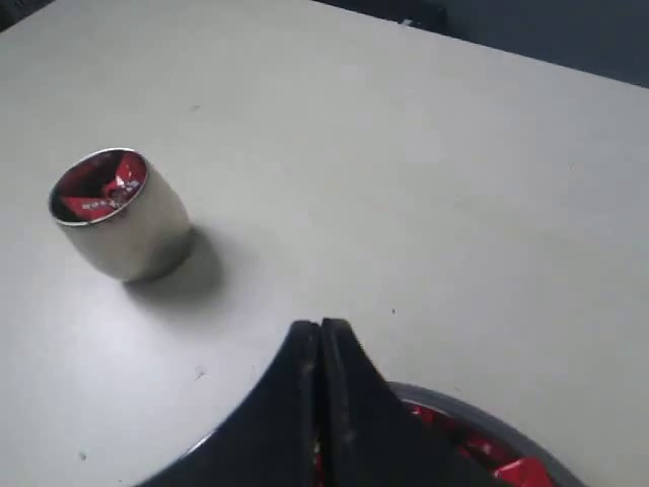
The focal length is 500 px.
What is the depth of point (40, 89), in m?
0.563
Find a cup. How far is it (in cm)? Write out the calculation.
Location: (114, 205)
Opposite edges: (77, 163), (167, 270)
Apparent size = √((167 − 77)² + (270 − 163)²) = 140 px
Real size ≈ 9.1 cm
Distance from the camera = focal length × real size / apparent size = 500 × 9.1 / 140 = 32.5 cm
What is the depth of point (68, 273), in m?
0.378
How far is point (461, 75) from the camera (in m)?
0.429
